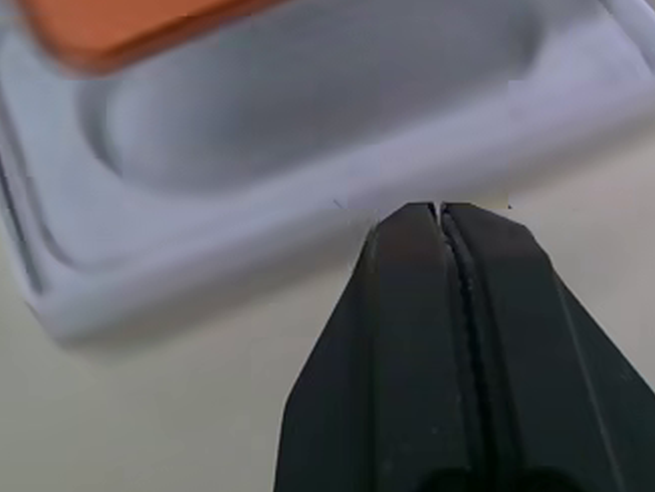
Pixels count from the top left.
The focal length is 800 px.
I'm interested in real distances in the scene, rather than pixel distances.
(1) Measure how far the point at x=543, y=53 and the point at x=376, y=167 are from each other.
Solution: 68 mm
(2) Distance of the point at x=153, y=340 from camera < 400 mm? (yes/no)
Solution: yes
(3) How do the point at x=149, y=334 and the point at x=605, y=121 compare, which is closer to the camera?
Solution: the point at x=149, y=334
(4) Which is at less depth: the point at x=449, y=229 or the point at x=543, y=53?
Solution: the point at x=449, y=229
